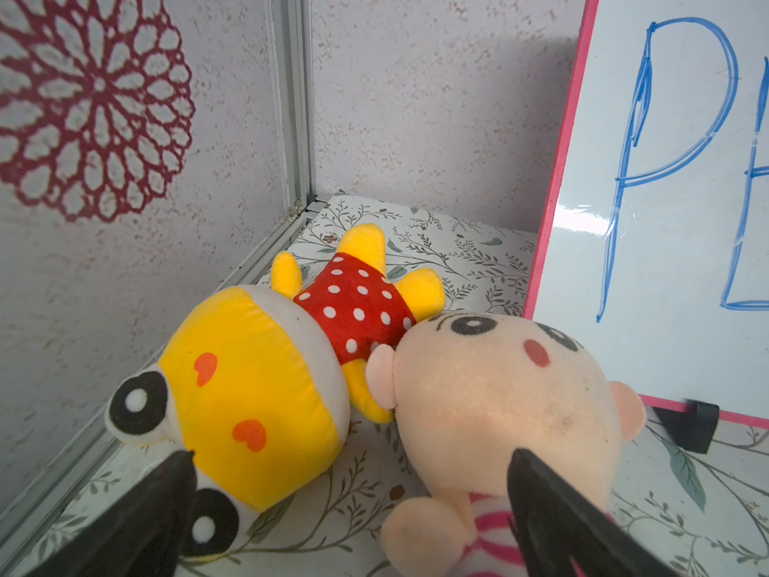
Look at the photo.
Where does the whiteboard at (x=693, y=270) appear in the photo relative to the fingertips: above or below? above
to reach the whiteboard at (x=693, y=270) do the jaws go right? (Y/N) Y
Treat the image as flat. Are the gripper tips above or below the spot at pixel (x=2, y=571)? above
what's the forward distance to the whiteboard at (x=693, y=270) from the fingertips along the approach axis approximately 12.6 centimetres
